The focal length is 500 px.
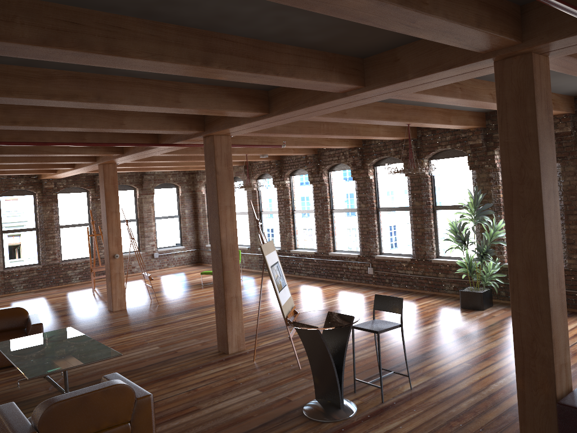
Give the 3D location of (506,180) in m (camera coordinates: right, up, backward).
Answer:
(1.66, 0.10, -3.79)

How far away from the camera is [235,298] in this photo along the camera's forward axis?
7.10 meters

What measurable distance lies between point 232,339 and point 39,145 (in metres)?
3.64

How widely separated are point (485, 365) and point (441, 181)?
4.67m

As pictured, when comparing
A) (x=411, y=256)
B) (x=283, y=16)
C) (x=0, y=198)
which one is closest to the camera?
(x=283, y=16)

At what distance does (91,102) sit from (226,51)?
5.13ft

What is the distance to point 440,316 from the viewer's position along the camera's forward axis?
8.22 meters

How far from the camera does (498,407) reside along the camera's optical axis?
4788 mm

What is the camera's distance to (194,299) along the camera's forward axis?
1113cm

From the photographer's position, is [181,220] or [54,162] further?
[181,220]

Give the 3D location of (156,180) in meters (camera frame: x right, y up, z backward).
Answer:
(-4.28, 0.41, -16.25)

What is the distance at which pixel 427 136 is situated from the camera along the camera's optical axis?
32.2 feet

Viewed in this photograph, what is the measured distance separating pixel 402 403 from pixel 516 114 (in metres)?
3.05

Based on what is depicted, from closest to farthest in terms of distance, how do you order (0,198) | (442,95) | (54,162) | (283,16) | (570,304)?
(283,16), (442,95), (570,304), (54,162), (0,198)

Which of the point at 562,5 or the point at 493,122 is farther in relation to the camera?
the point at 493,122

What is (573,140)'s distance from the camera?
7733 mm

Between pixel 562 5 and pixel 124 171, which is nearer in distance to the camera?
pixel 562 5

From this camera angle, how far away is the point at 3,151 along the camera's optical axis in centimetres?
792

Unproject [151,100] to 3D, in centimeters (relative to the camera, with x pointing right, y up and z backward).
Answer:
(-133, 90, -485)

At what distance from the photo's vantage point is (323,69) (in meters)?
4.31

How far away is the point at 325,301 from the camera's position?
9.91m

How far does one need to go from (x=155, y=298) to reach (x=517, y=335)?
9190 millimetres

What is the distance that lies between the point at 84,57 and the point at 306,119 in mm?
3645
